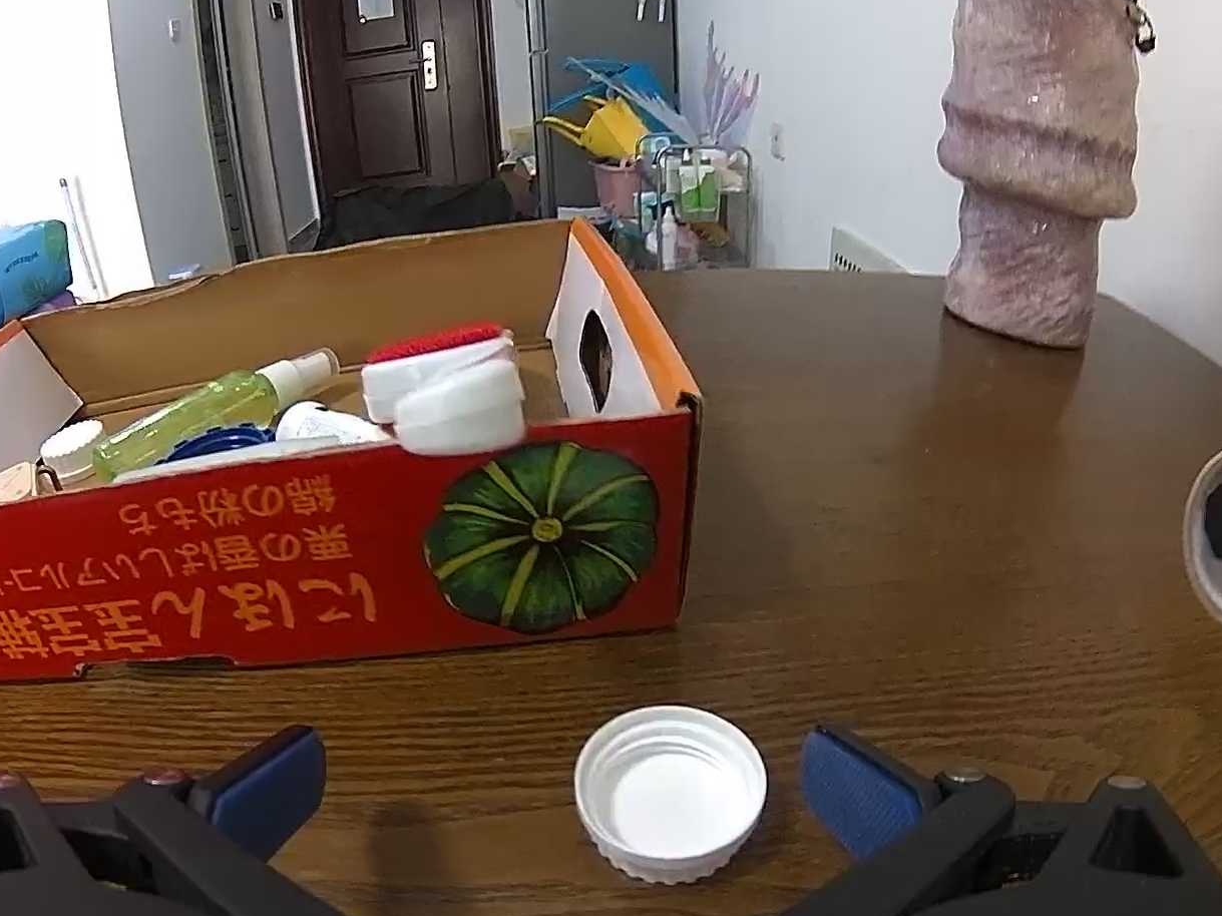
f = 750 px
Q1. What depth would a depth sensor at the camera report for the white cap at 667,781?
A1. 15.7 cm

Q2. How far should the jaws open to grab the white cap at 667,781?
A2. 4.1 cm

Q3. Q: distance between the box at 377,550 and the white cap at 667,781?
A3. 9.1 cm

